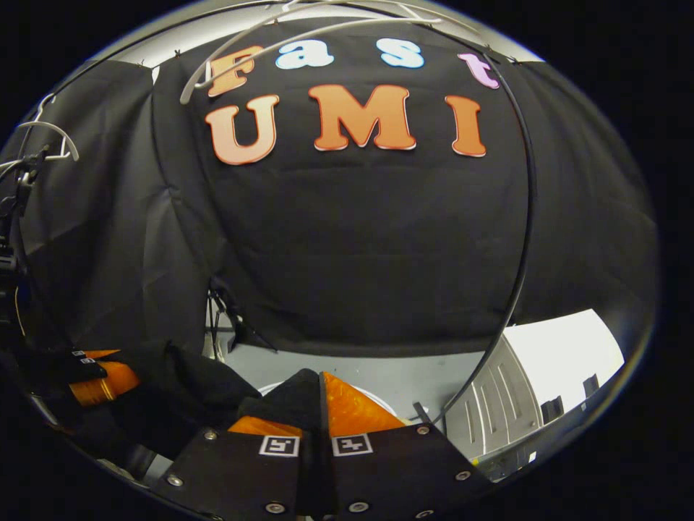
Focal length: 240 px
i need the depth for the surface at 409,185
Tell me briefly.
From where the picture was taken, the surface at 409,185 is about 79.4 cm away.
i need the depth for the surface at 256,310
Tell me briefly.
From where the picture was taken, the surface at 256,310 is about 102.7 cm away.
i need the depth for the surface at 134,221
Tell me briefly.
From where the picture was taken, the surface at 134,221 is about 61.4 cm away.
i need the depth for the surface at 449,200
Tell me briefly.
From where the picture was taken, the surface at 449,200 is about 80.6 cm away.
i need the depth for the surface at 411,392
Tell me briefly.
From where the picture was taken, the surface at 411,392 is about 85.8 cm away.
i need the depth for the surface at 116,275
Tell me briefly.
From where the picture was taken, the surface at 116,275 is about 59.3 cm away.
